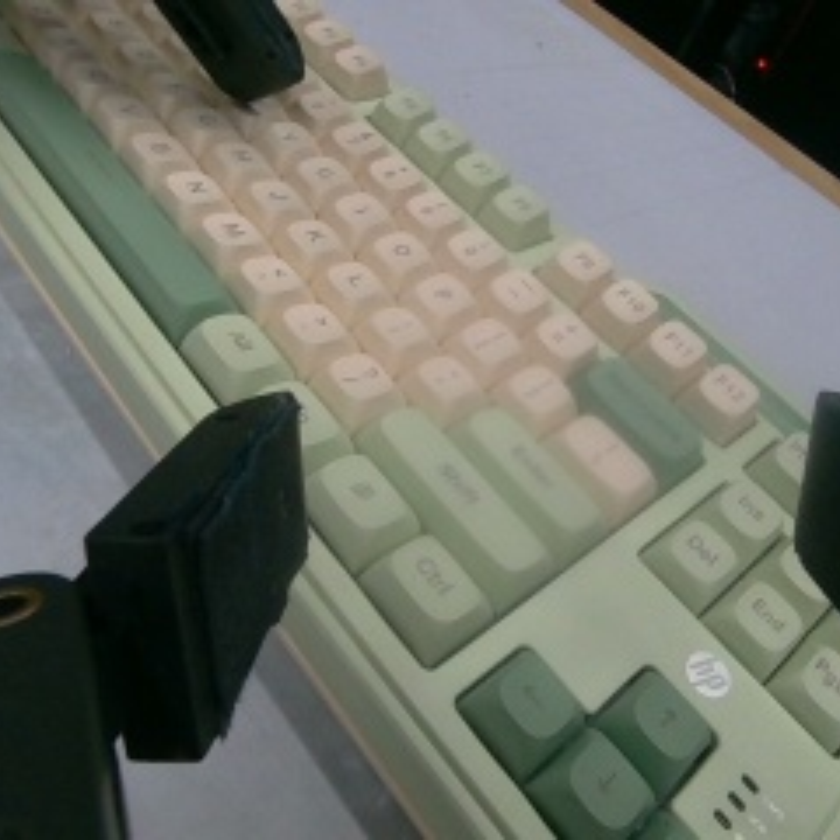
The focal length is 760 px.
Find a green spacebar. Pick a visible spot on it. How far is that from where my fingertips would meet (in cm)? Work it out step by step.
Where the fingertips would meet: pixel (552, 464), depth ≈ 11.2 cm
Green spacebar: pixel (169, 281), depth ≈ 17.8 cm
Forward = object depth − fingertip depth = 17.8 − 11.2 = 6.6 cm
Right of the fingertips ≈ -8.4 cm
Down from the fingertips ≈ -3.9 cm
Total distance = √(forward² + right² + down²) = √(6.6² + (-8.4)² + (-3.9)²) = 11.4 cm
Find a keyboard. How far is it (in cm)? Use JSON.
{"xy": [589, 666], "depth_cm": 15.3}
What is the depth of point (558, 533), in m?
0.165
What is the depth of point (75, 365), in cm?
18.8
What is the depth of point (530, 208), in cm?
23.4
